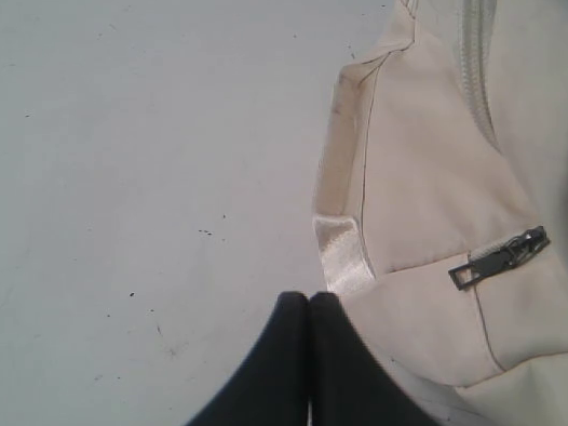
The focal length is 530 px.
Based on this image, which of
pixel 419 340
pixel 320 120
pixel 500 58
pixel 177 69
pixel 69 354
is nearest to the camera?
pixel 500 58

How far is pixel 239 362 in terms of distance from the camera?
26.4 centimetres

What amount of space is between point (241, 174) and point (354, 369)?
288 mm

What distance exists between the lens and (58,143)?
1.328 feet

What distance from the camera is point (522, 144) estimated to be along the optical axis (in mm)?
147

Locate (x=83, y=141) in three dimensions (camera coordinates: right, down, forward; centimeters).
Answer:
(-15.1, -5.4, 40.5)

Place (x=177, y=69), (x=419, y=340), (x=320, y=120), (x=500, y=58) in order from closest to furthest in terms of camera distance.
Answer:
(x=500, y=58), (x=419, y=340), (x=320, y=120), (x=177, y=69)

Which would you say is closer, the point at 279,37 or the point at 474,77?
the point at 474,77

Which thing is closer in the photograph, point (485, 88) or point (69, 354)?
point (485, 88)

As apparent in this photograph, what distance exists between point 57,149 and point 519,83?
1.131 ft

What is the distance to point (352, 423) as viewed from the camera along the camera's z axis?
0.070 m

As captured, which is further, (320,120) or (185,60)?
(185,60)

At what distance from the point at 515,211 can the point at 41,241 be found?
269mm

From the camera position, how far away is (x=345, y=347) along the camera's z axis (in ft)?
0.299

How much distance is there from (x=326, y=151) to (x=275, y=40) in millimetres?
235

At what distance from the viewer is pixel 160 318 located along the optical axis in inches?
11.25

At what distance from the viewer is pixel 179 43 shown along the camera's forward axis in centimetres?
50.6

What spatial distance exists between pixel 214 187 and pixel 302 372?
10.94 inches

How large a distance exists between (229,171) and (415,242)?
0.546 feet

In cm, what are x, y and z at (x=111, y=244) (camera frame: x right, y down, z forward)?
(-10.3, 1.9, 32.5)

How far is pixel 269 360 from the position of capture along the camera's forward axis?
0.087 metres

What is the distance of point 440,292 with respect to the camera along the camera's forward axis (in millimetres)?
220

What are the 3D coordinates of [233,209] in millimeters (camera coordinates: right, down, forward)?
(-32, -2, 341)
